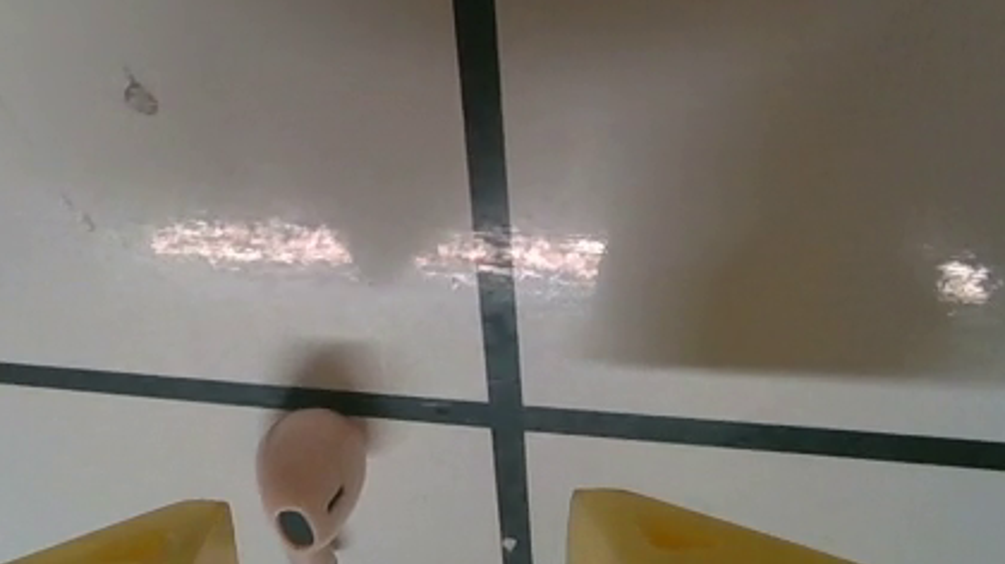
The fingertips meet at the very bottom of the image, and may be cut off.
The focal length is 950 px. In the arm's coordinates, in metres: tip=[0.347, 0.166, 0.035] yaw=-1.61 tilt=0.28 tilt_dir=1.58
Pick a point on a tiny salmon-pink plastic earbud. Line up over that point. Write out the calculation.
Tiny salmon-pink plastic earbud: at (312, 462)
Spot straight below the gripper: (448, 398)
Offset right in the picture ≈ -0.015 m
Offset up in the picture ≈ -0.005 m
Picture right, in the arm's axes = (cos(yaw), sin(yaw)) = (cos(-1.61), sin(-1.61)) = (-0.039, -0.999)
Picture up, in the arm's axes = (-sin(yaw), cos(yaw)) = (0.999, -0.039)
Move = offset right × picture right + offset up × picture up = -0.015 × (-0.039, -0.999) + (-0.005) × (0.999, -0.039) = (-0.004, 0.015) m
New position = tip + move = (0.347, 0.166) + (-0.004, 0.015) = (0.343, 0.181) m
Length of the move = √((-0.004)² + 0.015²) = 0.016 m
Lined up to begin with (within 0.02 m)? 0.016 < 0.02, so yes
